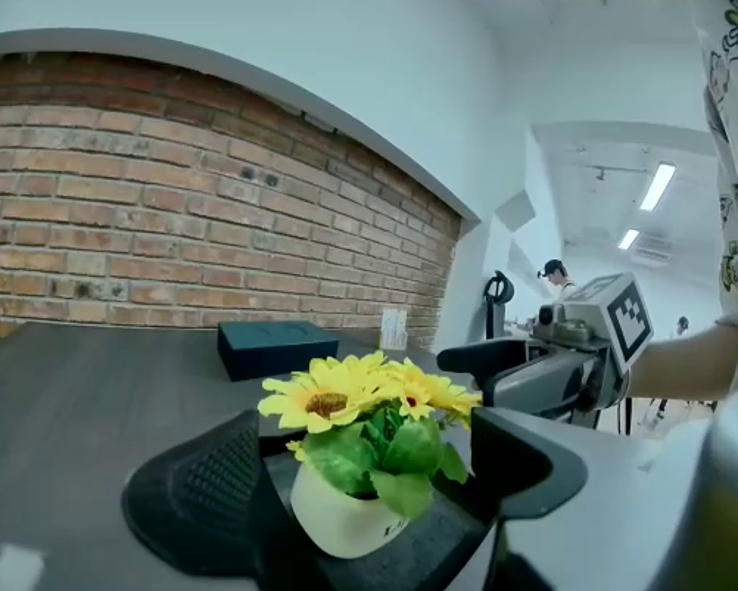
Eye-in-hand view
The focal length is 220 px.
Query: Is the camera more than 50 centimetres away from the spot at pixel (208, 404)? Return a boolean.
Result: false
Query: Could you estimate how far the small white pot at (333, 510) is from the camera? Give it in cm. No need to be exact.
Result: 12 centimetres
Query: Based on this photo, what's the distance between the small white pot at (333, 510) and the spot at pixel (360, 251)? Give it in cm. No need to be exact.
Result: 77 centimetres
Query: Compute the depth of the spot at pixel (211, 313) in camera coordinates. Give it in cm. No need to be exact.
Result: 53 centimetres
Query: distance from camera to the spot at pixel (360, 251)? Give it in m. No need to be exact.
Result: 0.82 metres
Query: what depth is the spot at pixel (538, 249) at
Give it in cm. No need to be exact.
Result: 227 centimetres
